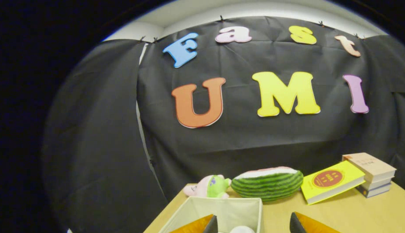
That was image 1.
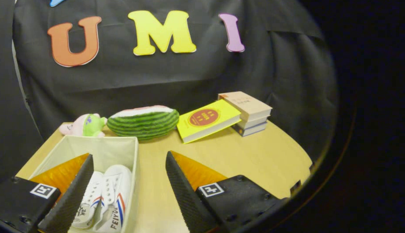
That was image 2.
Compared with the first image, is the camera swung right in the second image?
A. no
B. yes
B
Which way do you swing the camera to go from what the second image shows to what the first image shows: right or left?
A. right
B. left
B
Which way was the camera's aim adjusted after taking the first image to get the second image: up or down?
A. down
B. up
A
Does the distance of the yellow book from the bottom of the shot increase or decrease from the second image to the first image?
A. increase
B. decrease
B
